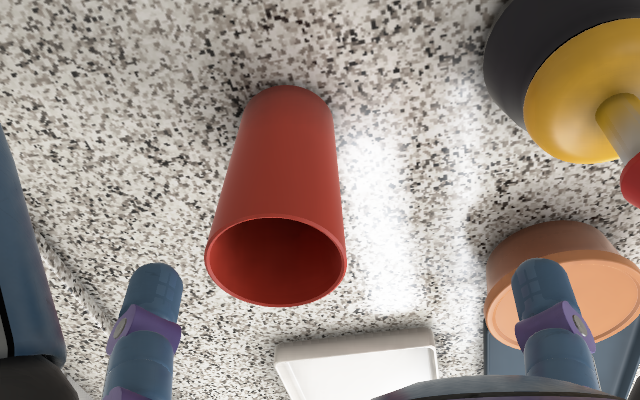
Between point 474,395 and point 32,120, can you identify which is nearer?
point 474,395

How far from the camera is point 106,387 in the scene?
0.17m

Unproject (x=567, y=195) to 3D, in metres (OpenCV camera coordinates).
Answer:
(0.177, -0.003, 0.385)

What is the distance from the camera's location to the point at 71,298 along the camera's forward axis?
445 millimetres

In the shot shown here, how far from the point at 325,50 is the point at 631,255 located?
0.985ft

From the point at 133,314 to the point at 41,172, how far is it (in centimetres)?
22.6

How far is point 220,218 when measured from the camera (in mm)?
248

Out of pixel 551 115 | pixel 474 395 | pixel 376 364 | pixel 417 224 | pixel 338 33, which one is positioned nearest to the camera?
pixel 474 395

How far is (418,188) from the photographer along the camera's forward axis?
381 millimetres

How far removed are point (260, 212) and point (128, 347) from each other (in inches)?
3.11

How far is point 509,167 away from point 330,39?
0.506 feet

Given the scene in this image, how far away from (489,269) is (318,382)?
0.24 m

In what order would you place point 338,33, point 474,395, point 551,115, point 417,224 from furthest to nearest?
1. point 417,224
2. point 338,33
3. point 551,115
4. point 474,395

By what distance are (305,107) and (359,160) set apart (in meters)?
0.07

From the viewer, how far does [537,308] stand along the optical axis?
0.645 ft

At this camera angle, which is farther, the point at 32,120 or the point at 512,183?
the point at 512,183

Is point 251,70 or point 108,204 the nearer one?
point 251,70

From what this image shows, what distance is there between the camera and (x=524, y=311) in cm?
20.2

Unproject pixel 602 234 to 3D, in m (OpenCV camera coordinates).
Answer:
(0.211, 0.026, 0.402)

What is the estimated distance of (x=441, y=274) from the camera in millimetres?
445

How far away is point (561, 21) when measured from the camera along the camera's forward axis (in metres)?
0.26

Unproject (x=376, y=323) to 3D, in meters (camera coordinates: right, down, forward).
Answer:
(0.052, 0.113, 0.492)

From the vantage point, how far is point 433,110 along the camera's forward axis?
1.105 ft
